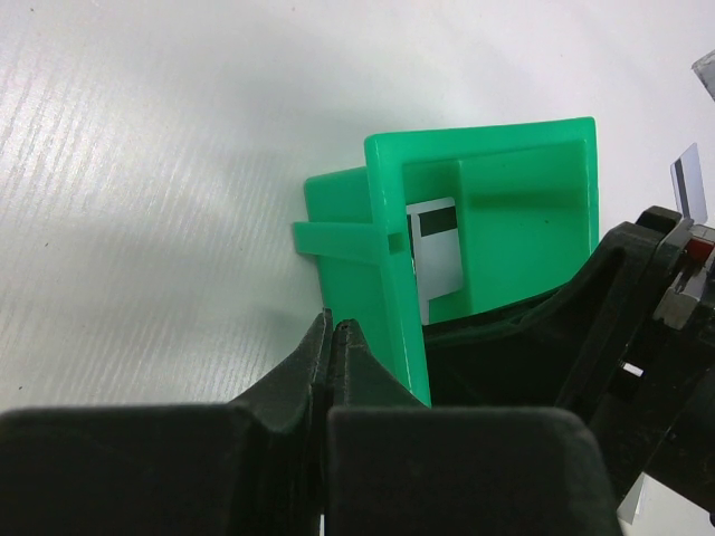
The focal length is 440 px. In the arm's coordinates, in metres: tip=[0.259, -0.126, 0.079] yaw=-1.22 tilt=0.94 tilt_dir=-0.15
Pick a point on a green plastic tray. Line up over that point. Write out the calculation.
Green plastic tray: at (520, 181)
Spot straight below the gripper: (270, 303)
Offset right in the image ≈ 0.117 m
Offset up in the image ≈ 0.058 m
Image right, in the arm's axes = (cos(yaw), sin(yaw)) = (cos(-1.22), sin(-1.22)) = (0.344, -0.939)
Image up, in the arm's axes = (-sin(yaw), cos(yaw)) = (0.939, 0.344)
Move = offset right × image right + offset up × image up = 0.117 × (0.344, -0.939) + 0.058 × (0.939, 0.344) = (0.095, -0.090) m
Goal = tip + move = (0.259, -0.126) + (0.095, -0.090) = (0.354, -0.216) m
Distance to move = √(0.095² + (-0.090)²) = 0.131 m
Lined up already (within 0.02 m)? 0.131 ≥ 0.02, so no
